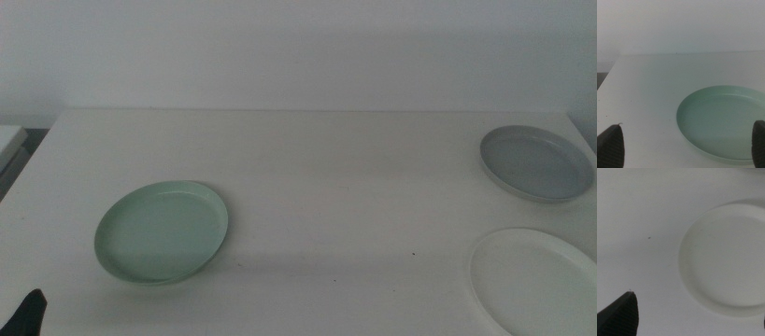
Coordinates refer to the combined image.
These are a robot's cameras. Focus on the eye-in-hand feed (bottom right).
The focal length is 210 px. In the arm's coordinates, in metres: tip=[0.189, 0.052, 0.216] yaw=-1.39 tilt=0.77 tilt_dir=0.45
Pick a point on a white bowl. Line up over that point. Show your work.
White bowl: at (740, 259)
Where the gripper would land: (731, 326)
Error right in the image ~ 0.023 m
Error up in the image ~ 0.102 m
Image right, in the arm's axes = (cos(yaw), sin(yaw)) = (cos(-1.39), sin(-1.39)) = (0.180, -0.984)
Image up, in the arm's axes = (-sin(yaw), cos(yaw)) = (0.984, 0.180)
Move = error right * image right + error up * image up = 0.023 * (0.180, -0.984) + 0.102 * (0.984, 0.180) = (0.105, -0.004) m
Goal = tip + move = (0.189, 0.052) + (0.105, -0.004) = (0.294, 0.048) m
Distance to move = sqrt(0.105**2 + (-0.004)**2) = 0.105 m
Lined up to begin with (within 0.02 m)? 0.105 >= 0.02, so no
